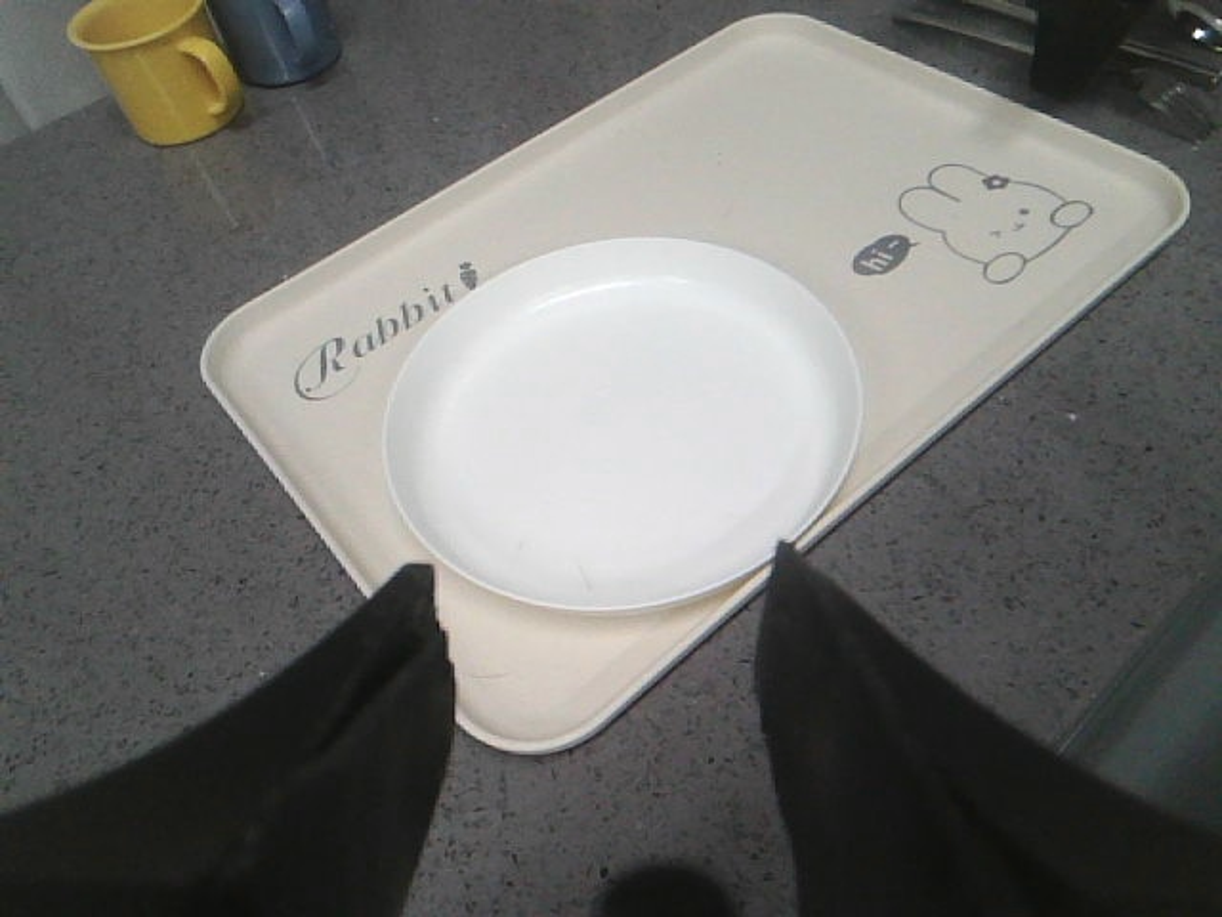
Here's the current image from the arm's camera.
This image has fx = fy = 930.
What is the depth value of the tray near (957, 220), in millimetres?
~425 millimetres

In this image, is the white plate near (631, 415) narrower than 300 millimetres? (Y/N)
Y

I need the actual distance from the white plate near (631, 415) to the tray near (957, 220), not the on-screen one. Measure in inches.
~7.1 inches

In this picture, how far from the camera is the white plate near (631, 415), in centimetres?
~37.5 centimetres

